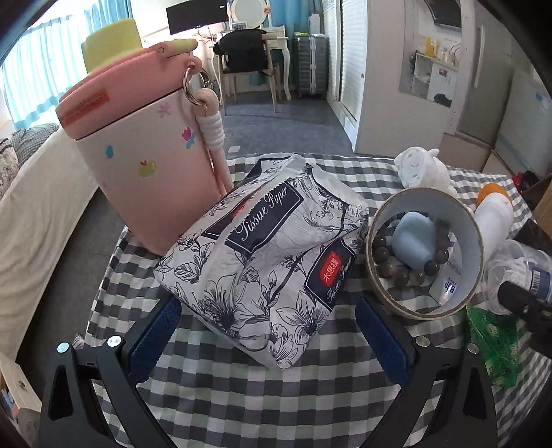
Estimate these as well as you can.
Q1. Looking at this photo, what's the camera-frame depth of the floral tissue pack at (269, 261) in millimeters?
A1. Around 89 mm.

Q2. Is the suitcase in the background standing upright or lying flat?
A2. Standing upright

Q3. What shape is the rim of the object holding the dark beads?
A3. Round, like a ring

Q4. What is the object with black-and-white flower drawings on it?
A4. It is a pack of tissue paper.

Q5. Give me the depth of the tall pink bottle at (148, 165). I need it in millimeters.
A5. Around 93 mm.

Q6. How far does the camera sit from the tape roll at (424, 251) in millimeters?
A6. Around 114 mm.

